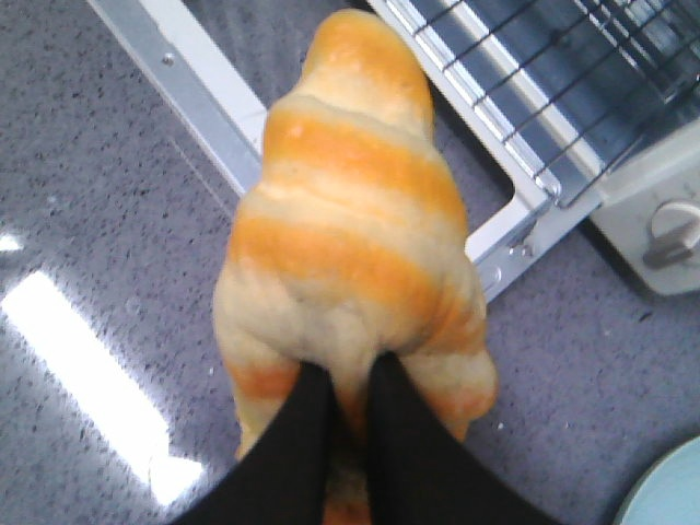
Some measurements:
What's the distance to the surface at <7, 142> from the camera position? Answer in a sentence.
The surface at <7, 142> has a depth from the camera of 0.294 meters.
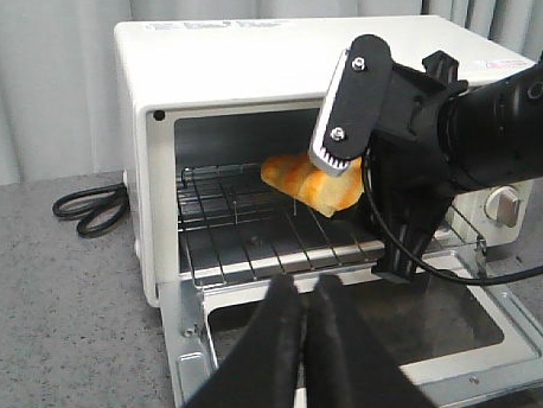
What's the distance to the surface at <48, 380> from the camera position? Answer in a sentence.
The surface at <48, 380> has a depth from the camera of 0.455 meters.
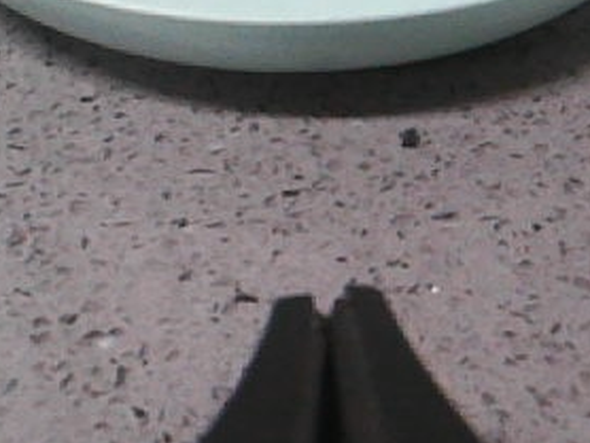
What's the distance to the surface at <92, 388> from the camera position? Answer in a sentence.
The surface at <92, 388> has a depth from the camera of 0.163 meters.
